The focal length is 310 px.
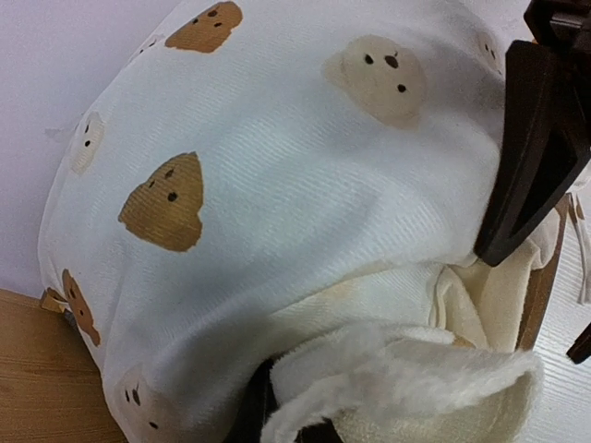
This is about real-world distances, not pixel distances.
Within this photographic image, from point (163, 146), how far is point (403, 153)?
0.289ft

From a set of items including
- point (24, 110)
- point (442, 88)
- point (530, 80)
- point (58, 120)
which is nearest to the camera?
point (530, 80)

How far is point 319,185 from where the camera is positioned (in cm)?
9.2

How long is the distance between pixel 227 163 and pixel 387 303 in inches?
2.72

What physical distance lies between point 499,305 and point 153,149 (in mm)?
171

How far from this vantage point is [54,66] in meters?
0.25

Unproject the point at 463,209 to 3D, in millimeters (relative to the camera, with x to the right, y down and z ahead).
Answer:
(59, -2, 94)

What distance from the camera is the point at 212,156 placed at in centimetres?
10.5

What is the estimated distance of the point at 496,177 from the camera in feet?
0.30

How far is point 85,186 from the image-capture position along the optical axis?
13.9 cm

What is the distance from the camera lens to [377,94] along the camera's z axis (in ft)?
0.33

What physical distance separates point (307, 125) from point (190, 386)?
0.10 metres

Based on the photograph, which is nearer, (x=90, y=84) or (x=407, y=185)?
(x=407, y=185)

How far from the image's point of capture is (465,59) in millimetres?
102

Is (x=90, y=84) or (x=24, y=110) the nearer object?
(x=24, y=110)

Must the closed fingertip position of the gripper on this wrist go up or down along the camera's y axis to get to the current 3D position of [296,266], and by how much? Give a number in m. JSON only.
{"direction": "up", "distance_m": 0.038}

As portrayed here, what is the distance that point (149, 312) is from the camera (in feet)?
0.34

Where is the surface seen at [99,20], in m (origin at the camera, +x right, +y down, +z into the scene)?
(-0.217, -0.227, 0.270)

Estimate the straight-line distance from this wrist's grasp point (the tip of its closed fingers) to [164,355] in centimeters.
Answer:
4.2

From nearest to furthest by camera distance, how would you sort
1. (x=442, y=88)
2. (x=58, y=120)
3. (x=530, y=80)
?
(x=530, y=80) < (x=442, y=88) < (x=58, y=120)

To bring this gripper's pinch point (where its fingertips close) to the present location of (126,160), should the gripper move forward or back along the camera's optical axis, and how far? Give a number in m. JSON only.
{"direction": "forward", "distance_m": 0.031}

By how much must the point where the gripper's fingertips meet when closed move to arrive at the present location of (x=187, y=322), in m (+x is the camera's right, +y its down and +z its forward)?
(-0.032, -0.018, 0.004)

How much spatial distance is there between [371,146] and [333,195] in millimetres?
21

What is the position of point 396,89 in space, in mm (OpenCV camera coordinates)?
(39, -45, 101)

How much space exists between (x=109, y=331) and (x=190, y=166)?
3.32 inches

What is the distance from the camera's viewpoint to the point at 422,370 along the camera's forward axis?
0.07m

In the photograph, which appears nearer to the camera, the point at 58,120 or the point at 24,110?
the point at 24,110
